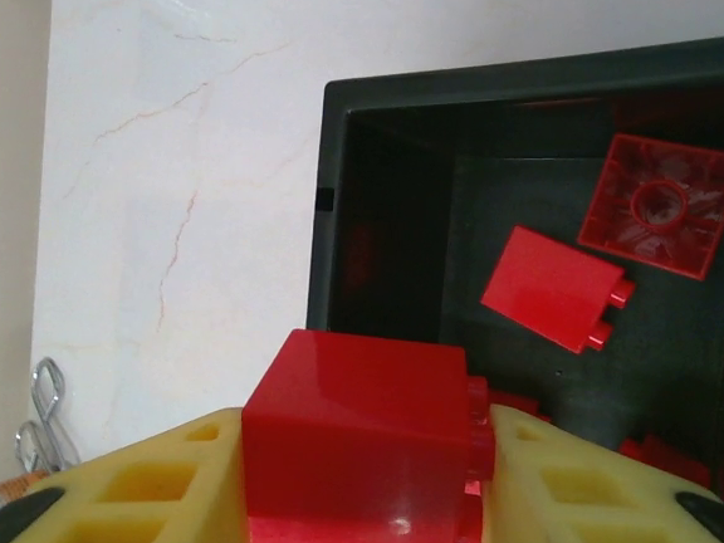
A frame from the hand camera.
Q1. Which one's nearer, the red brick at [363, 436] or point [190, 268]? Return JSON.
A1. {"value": "red brick at [363, 436]"}

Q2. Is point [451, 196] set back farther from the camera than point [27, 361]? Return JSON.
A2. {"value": false}

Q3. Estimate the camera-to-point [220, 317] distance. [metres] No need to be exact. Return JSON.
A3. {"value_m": 0.29}

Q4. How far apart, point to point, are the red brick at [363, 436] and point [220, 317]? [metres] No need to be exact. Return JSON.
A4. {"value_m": 0.23}

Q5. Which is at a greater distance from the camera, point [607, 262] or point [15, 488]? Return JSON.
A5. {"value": "point [15, 488]"}

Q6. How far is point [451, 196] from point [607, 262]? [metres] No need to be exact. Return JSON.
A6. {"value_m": 0.07}

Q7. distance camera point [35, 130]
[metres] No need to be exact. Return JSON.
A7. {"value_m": 0.47}

